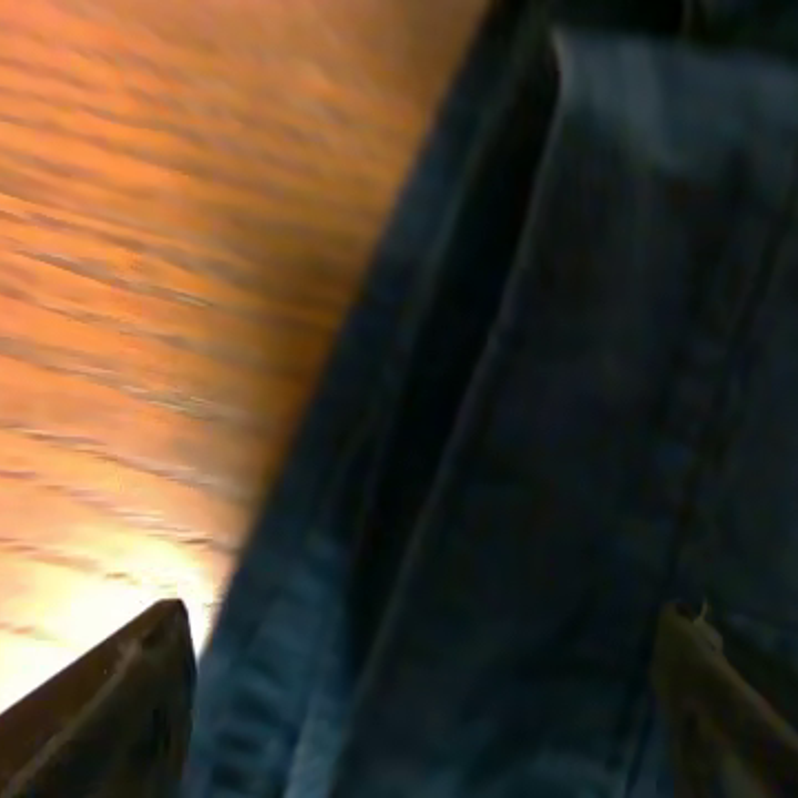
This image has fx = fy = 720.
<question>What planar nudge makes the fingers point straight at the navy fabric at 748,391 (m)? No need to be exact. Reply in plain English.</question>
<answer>0.07 m right and 0.01 m up should do it.</answer>
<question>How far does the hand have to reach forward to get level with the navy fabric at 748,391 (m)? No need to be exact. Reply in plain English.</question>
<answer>Approx. 0.06 m.</answer>
